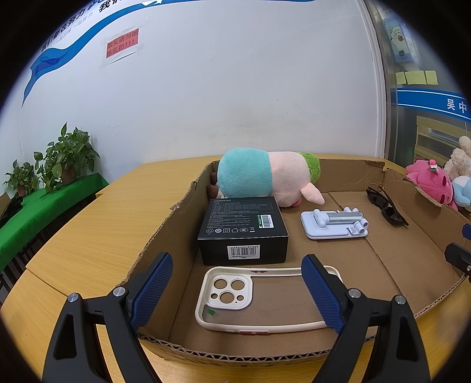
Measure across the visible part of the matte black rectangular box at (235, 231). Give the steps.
Real span ≈ 10.0 cm
Edges: (198, 232), (286, 230)
Apparent span = √((286 - 198)² + (232 - 230)²) = 88 px
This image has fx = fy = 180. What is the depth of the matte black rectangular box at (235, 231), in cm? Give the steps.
Depth = focal length × real span / apparent span = 180 × 10.0 / 88 = 20.5 cm
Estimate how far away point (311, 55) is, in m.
0.592
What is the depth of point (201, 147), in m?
0.822
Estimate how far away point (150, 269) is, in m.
0.087
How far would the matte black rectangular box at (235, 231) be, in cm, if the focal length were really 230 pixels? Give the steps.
Depth = focal length × real span / apparent span = 230 × 10.0 / 88 = 26.1 cm
